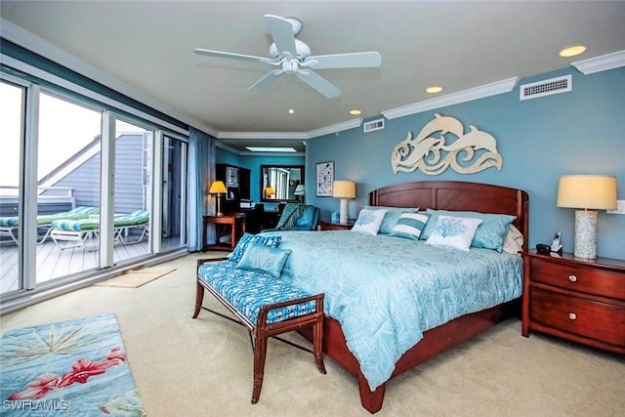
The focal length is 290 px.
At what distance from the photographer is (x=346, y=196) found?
16.2 feet

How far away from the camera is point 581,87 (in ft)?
9.28

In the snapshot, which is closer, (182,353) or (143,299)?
(182,353)

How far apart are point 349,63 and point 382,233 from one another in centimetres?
218

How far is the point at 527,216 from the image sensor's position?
314cm

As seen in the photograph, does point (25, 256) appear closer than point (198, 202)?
Yes

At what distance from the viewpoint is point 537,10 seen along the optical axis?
2041 millimetres

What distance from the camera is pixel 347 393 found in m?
1.78

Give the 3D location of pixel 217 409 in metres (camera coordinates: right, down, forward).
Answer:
(-0.52, 1.11, 1.62)

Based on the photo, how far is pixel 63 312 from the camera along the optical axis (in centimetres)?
284

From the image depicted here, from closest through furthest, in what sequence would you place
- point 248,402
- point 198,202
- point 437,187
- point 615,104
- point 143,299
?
point 248,402 → point 615,104 → point 143,299 → point 437,187 → point 198,202

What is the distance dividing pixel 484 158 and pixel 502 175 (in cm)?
28

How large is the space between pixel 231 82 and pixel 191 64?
0.55 metres

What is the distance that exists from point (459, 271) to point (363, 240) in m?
1.12

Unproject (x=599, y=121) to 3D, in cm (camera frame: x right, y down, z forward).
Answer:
(265, -80, 272)

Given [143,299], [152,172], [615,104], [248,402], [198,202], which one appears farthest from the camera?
[198,202]

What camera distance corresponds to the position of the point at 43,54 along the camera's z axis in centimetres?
282

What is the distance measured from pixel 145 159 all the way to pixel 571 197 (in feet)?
19.4

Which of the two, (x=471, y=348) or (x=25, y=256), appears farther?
(x=25, y=256)

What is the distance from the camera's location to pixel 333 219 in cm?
545

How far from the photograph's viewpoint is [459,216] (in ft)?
10.6

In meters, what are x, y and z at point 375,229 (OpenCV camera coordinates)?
(0.80, 0.27, 3.73)

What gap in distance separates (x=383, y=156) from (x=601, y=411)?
3.71 m
